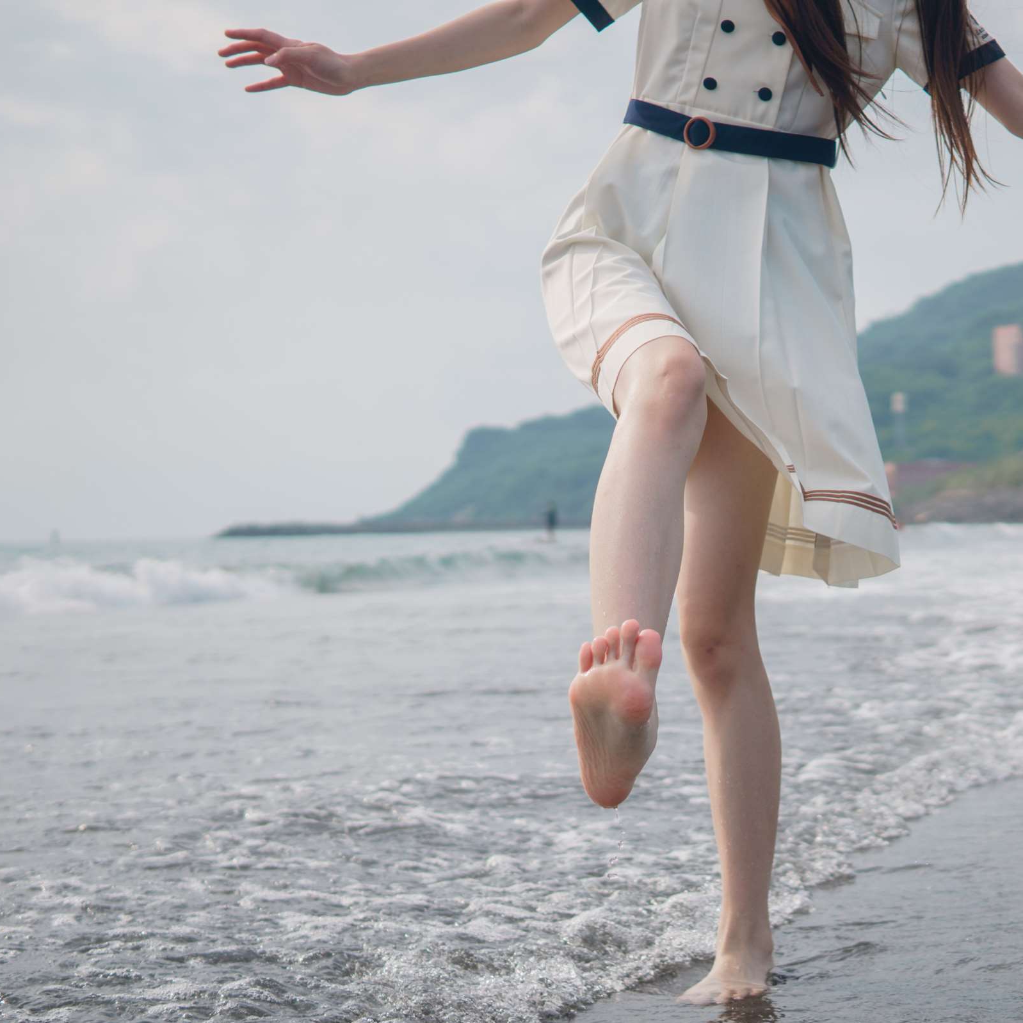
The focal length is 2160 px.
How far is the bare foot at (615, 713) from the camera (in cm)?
227.0
